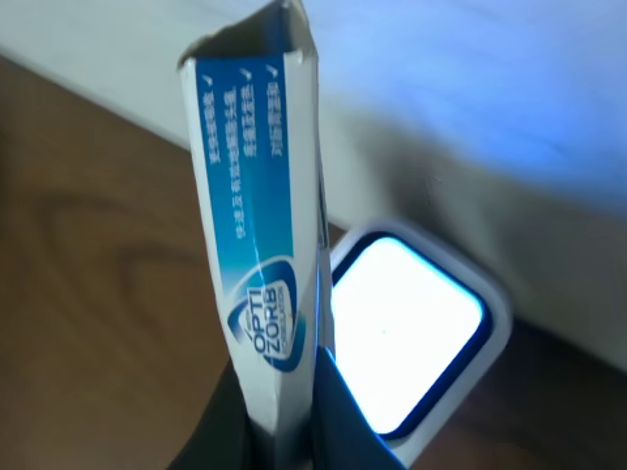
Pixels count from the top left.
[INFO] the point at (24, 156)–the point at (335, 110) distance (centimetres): 28.2
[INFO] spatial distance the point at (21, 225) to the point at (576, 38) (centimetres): 35.3
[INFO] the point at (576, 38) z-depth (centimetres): 13.5
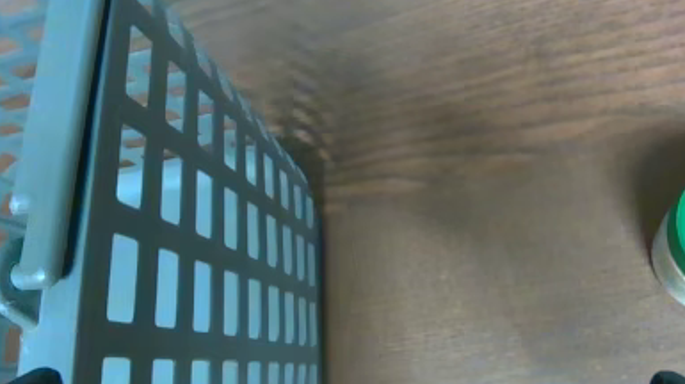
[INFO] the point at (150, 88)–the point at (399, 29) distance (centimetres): 28.1
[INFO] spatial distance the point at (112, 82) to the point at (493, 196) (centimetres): 27.0
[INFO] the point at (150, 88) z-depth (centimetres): 19.6
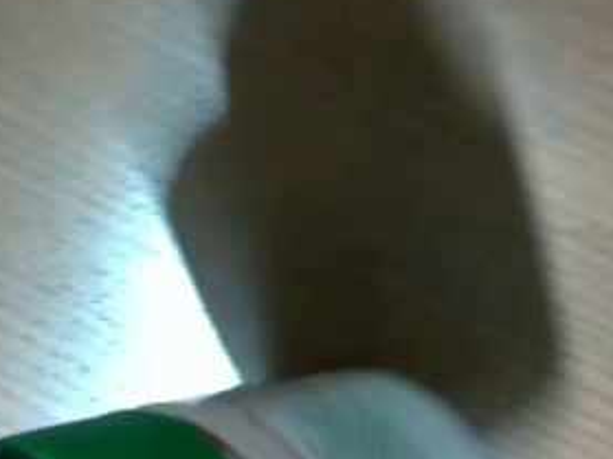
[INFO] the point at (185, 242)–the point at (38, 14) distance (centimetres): 5.5
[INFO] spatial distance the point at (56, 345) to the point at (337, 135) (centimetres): 9.2
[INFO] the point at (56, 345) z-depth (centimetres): 17.8
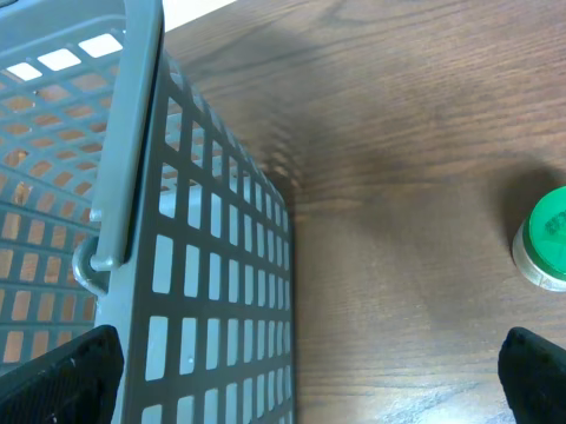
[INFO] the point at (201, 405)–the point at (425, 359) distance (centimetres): 21.9
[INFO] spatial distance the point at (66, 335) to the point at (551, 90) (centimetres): 54.1
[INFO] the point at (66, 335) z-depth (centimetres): 40.6
